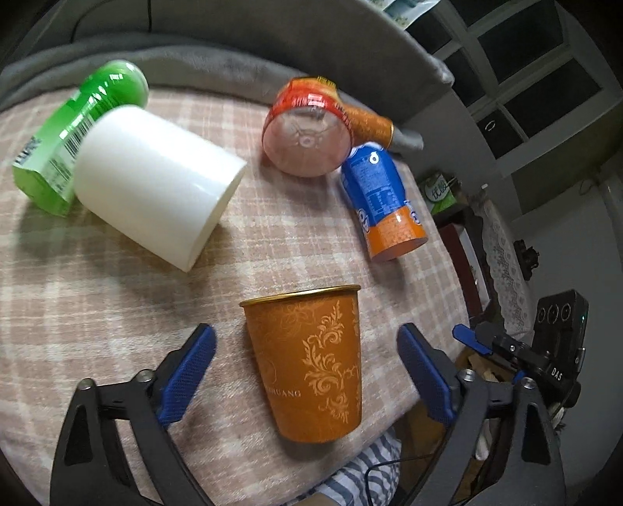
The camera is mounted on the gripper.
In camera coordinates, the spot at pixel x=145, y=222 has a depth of 10 centimeters.
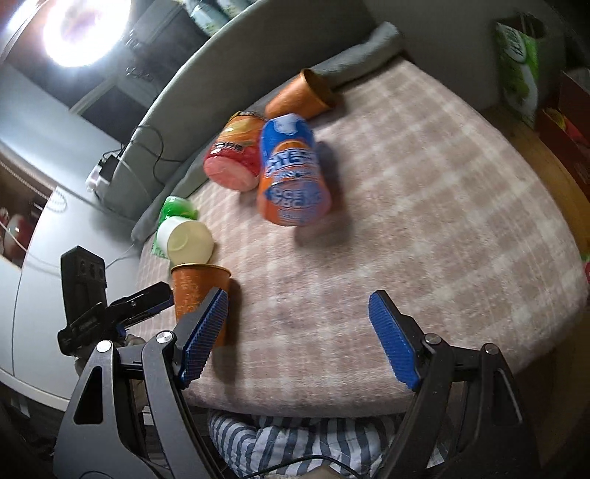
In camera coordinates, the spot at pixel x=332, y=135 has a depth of 26 centimeters.
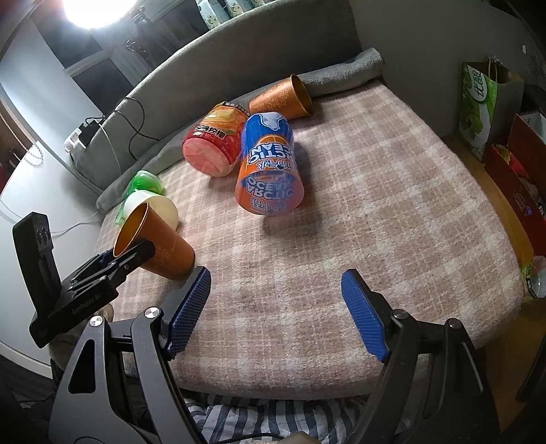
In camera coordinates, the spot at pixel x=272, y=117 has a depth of 23 centimeters.
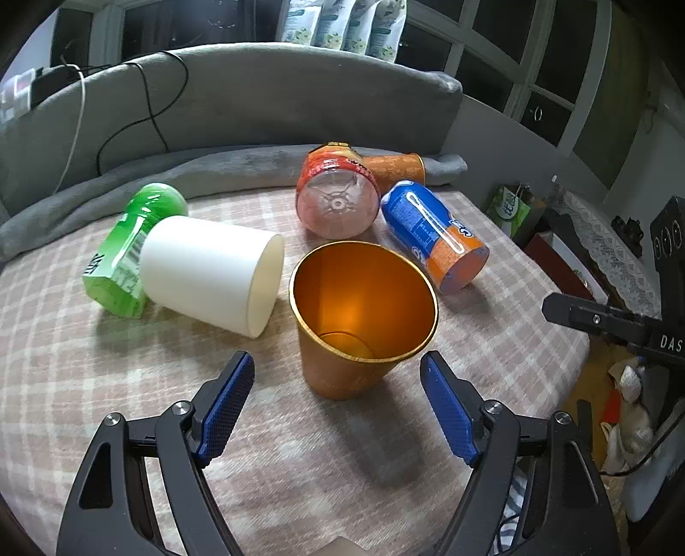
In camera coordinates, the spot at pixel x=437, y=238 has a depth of 23 centimeters.
